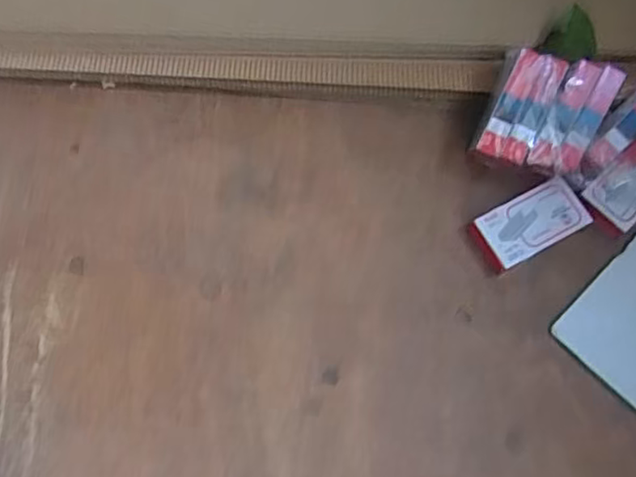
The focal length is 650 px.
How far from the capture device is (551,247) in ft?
1.394

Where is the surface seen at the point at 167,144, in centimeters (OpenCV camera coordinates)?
(-10.3, -6.5, 44.6)

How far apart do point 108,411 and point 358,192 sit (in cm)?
20.8

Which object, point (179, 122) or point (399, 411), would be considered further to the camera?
point (179, 122)

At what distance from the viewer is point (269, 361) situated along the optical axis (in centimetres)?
39.7

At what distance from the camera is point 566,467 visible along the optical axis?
38.5cm

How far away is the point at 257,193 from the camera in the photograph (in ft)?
1.428

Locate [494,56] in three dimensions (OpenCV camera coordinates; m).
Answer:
(0.125, -0.129, 0.459)

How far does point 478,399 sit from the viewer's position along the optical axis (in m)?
0.396

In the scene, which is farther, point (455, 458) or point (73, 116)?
point (73, 116)

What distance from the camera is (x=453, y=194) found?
441 mm

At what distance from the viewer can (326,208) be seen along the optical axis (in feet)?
1.422

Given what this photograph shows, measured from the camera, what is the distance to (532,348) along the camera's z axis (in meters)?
0.410

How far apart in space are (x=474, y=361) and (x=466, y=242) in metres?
0.079

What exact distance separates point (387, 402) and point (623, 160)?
0.219 m

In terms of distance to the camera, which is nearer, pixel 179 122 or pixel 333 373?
pixel 333 373

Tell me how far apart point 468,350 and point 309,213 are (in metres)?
0.135

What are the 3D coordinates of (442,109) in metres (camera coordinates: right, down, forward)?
(0.087, -0.090, 0.454)

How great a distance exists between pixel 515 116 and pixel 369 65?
4.37 inches

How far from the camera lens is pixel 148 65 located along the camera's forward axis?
45.4cm

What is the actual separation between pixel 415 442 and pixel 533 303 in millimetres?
118
